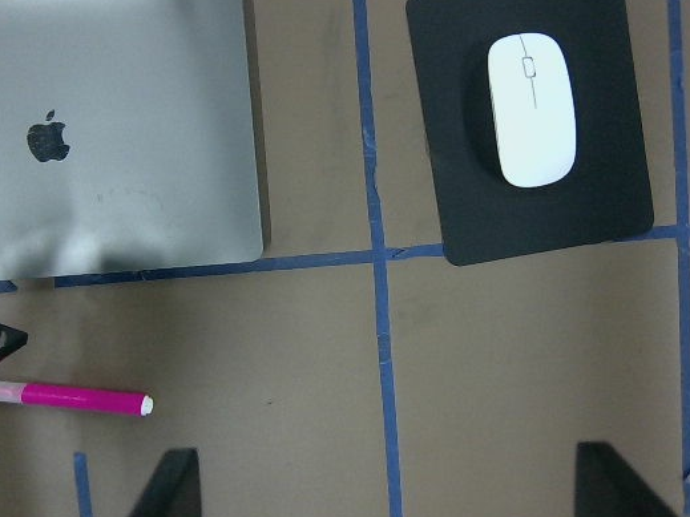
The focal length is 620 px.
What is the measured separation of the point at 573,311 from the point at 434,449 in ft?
0.511

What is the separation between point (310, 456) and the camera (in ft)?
1.634

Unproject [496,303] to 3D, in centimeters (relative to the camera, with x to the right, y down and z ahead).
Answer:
(11.9, 3.5, 48.8)

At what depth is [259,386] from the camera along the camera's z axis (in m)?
0.490

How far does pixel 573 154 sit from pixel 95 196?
359 millimetres

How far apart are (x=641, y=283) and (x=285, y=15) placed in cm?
34.5

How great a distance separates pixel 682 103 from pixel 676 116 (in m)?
0.011

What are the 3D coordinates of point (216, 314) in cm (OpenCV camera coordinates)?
(-10.0, 4.3, 48.2)

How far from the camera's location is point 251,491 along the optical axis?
50.0 cm

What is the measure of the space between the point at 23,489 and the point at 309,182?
0.334 metres

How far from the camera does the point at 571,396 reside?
0.498m

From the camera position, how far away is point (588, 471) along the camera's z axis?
13.9cm

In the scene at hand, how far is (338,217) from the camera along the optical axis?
476mm

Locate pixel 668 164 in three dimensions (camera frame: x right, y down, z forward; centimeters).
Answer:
(25.0, -7.3, 47.9)

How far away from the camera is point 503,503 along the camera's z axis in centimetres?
50.7

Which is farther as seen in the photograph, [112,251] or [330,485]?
[330,485]

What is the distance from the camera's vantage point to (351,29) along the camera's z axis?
0.460 metres

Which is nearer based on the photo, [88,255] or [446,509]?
[88,255]

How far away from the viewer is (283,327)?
19.09 inches

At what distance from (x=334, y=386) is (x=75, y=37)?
1.079 feet

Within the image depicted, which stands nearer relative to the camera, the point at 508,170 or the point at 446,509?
the point at 508,170
